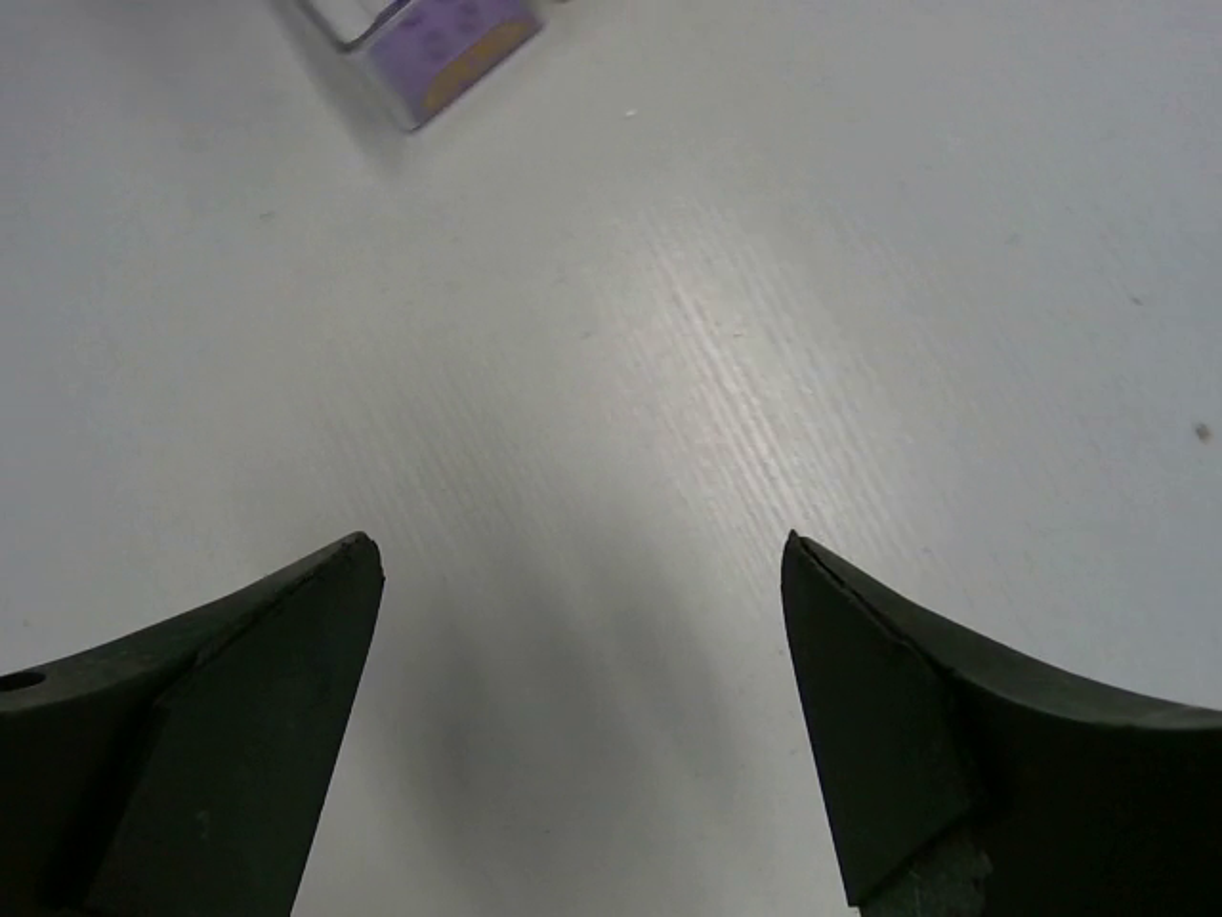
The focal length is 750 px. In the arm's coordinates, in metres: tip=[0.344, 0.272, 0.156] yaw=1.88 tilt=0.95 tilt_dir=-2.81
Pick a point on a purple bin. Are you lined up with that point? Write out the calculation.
Purple bin: pixel (451, 37)
Spot straight below the gripper: (605, 535)
Offset right in the image ≈ -0.057 m
Offset up in the image ≈ 0.182 m
Image right, in the arm's axes = (cos(yaw), sin(yaw)) = (cos(1.88), sin(1.88)) = (-0.304, 0.953)
Image up, in the arm's axes = (-sin(yaw), cos(yaw)) = (-0.953, -0.304)
Move = offset right × image right + offset up × image up = -0.057 × (-0.304, 0.953) + 0.182 × (-0.953, -0.304) = (-0.156, -0.110) m
New position = tip + move = (0.344, 0.272) + (-0.156, -0.110) = (0.188, 0.162) m
Distance to move = √((-0.156)² + (-0.110)²) = 0.191 m
Lined up (within 0.02 m)? 0.191 ≥ 0.02, so no
